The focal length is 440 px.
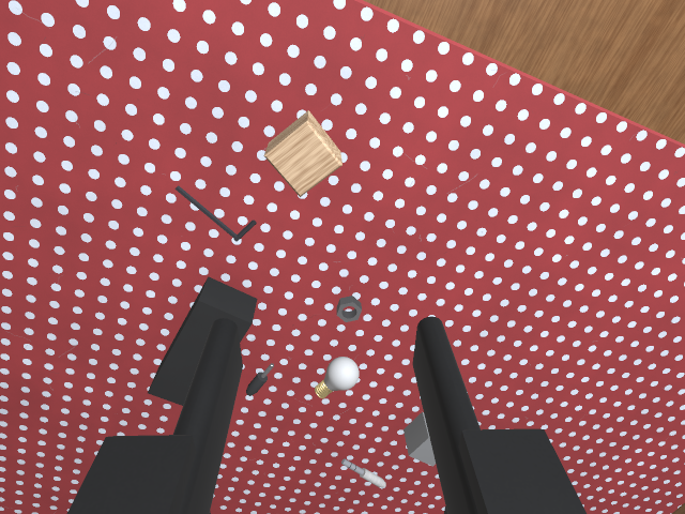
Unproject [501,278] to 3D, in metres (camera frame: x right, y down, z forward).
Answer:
(0.137, 0.019, 0.382)

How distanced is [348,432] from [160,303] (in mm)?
235

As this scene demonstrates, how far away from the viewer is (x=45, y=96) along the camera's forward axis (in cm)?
29.5

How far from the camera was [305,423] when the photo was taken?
0.459 m

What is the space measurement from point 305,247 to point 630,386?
0.366m

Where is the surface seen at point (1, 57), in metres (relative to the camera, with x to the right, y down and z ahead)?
(-0.217, -0.127, 0.282)

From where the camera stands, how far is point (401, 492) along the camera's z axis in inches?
20.59

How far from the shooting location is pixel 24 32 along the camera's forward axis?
276 mm

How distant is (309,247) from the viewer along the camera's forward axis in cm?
35.9

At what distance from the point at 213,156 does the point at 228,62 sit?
6.5 cm

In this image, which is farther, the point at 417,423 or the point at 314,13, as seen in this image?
the point at 417,423

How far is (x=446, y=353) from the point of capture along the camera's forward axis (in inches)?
4.86

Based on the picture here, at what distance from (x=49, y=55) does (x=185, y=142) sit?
95 millimetres

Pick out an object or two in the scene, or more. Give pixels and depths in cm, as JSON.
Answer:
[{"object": "hex key", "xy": [214, 217], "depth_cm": 33.9}, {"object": "cube", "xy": [419, 440], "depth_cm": 44.1}, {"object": "bulb", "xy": [338, 377], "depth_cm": 39.2}, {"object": "nut", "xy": [351, 314], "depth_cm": 38.7}, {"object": "plug", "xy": [258, 381], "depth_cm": 41.3}, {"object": "block", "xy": [304, 154], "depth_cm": 28.6}]

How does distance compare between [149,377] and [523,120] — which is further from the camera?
[149,377]

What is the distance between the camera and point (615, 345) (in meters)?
0.426

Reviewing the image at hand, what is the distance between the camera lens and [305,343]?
16.01 inches

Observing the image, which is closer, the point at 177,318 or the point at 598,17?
the point at 177,318
